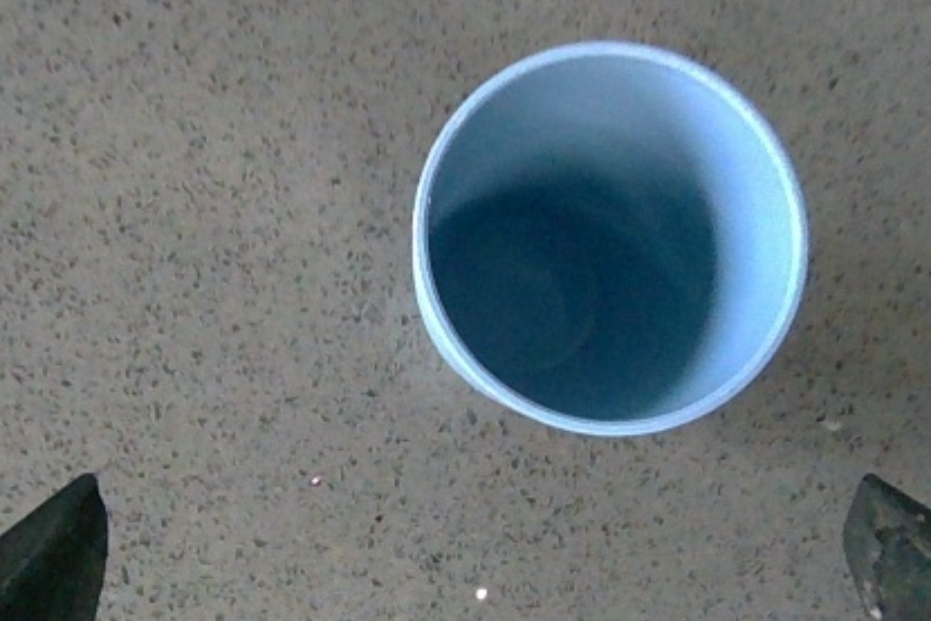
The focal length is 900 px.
fingertips to the blue cup, forward component along the tool axis only? Give it in centimetres. Roughly is fine. Just the number.
Answer: 14
Looking down from my wrist, is the blue cup off to my left? Write 1 for yes and 0 for no.
Answer: 0
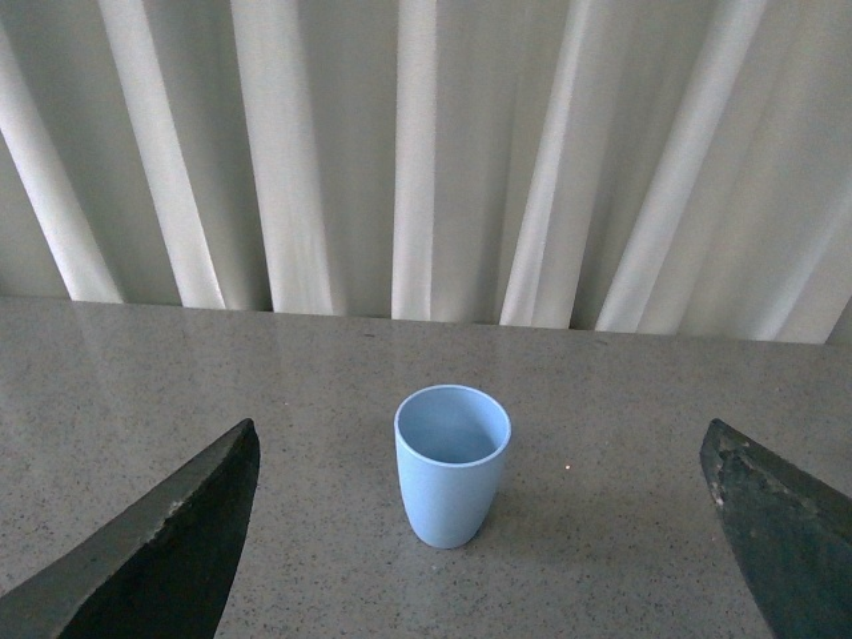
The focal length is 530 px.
fingertips to the blue cup, forward component along the tool axis only? Give it in centimetres. Roughly is fine. Just the number.
Answer: 23
